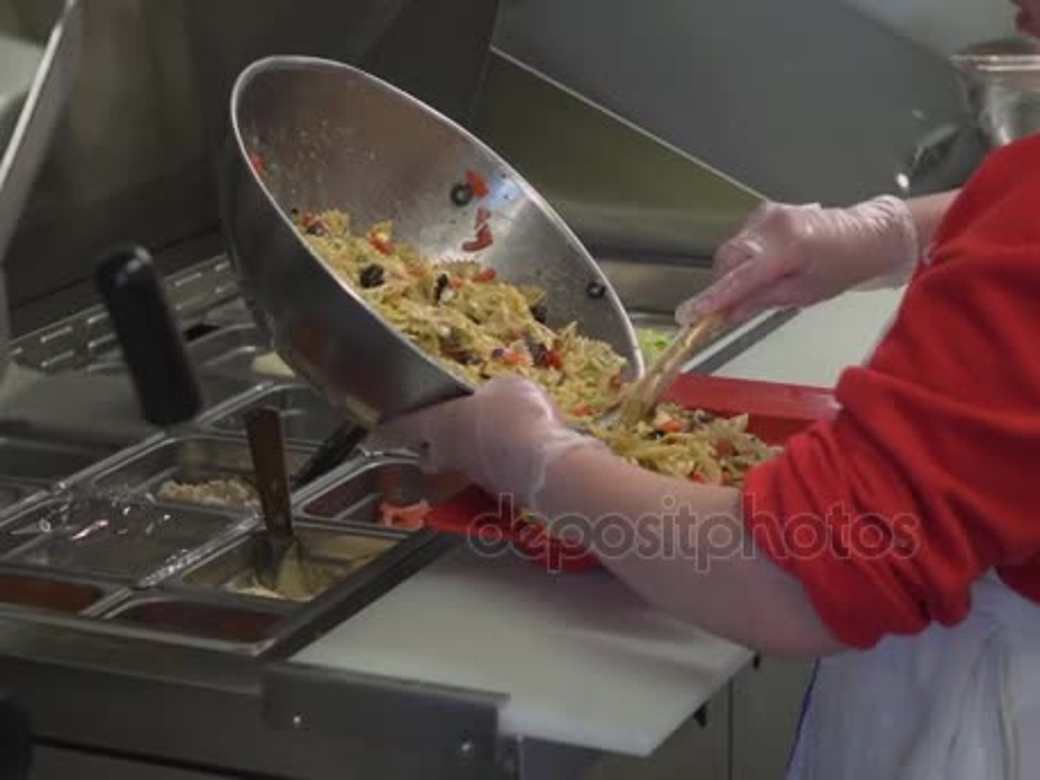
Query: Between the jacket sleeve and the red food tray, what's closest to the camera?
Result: the jacket sleeve
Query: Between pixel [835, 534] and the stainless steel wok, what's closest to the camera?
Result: pixel [835, 534]
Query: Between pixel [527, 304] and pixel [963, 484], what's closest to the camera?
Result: pixel [963, 484]
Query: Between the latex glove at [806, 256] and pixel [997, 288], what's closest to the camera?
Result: pixel [997, 288]
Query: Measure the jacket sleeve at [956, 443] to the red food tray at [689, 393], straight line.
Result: 0.53 m
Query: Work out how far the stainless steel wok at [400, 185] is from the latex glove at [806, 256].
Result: 0.31 m
